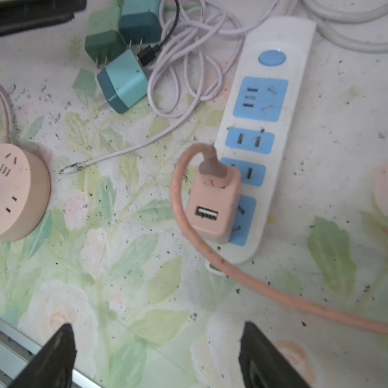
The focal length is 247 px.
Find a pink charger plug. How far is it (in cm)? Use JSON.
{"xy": [212, 207], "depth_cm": 14.1}
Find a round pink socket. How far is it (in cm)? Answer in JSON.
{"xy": [2, 191], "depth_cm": 26.4}
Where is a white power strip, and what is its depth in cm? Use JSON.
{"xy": [265, 114], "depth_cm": 18.8}
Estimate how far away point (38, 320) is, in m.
0.250
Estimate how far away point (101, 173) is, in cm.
26.2
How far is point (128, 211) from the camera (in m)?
0.242
